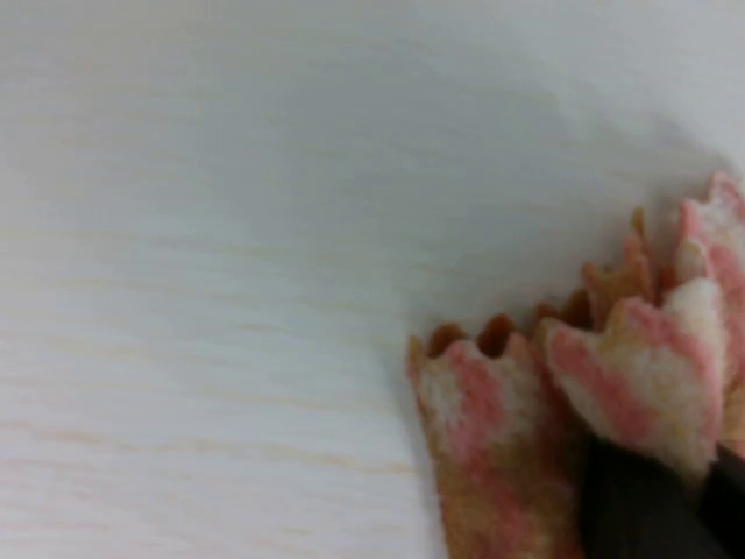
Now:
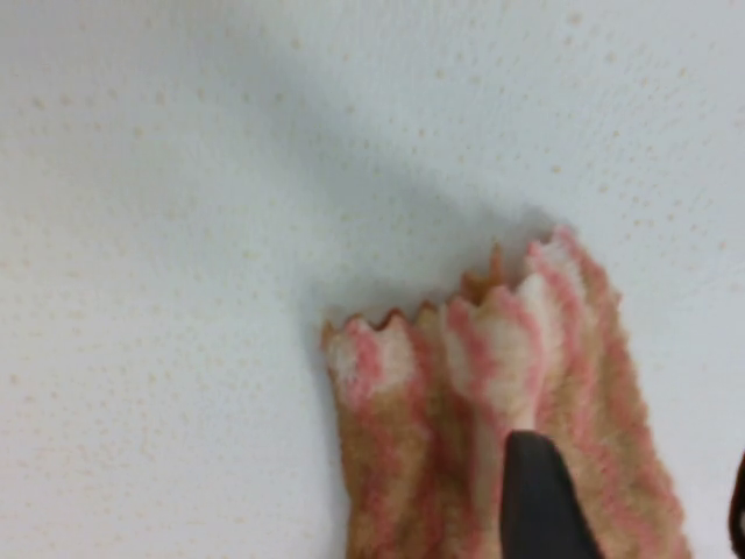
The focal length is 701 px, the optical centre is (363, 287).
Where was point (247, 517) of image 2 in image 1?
out of view
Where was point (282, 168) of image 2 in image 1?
out of view
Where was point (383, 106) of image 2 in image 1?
out of view
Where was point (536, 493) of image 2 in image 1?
on the gripper
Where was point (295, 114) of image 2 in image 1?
out of view
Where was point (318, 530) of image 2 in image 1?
out of view
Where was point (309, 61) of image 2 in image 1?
out of view
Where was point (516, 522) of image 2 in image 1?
on the gripper
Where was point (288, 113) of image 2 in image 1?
out of view
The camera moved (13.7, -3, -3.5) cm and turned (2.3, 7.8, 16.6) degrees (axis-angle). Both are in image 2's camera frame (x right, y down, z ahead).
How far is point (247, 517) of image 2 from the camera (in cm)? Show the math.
Match in image 1: out of view, so can't triangulate
Estimated depth ≈ 22.8 cm
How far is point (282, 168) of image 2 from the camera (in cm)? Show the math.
Match in image 1: out of view, so can't triangulate
Estimated depth ≈ 22.8 cm
